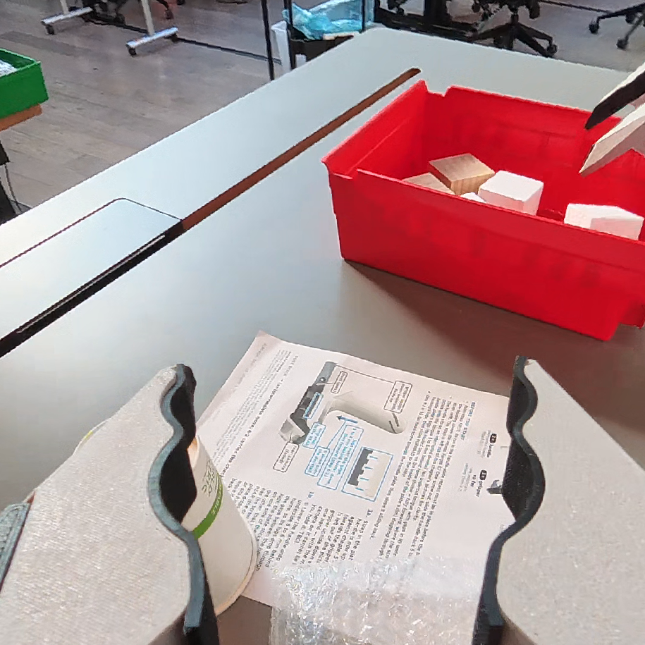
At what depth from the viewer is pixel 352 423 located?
0.424 m

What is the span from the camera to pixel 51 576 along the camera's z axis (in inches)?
2.93

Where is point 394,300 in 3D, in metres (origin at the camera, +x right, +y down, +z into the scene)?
(0.070, -0.012, 0.534)

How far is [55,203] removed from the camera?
0.693 metres

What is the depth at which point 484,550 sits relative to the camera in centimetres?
33.6

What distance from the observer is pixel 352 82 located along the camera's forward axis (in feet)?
3.097

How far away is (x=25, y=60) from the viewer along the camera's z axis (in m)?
1.869

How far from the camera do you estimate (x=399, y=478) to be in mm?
382

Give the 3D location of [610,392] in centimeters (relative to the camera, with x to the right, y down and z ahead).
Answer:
(23.1, 6.0, 43.4)

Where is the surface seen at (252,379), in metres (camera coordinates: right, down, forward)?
(-0.054, 0.053, 0.464)

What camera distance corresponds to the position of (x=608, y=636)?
61 mm

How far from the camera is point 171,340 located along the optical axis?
0.504 m
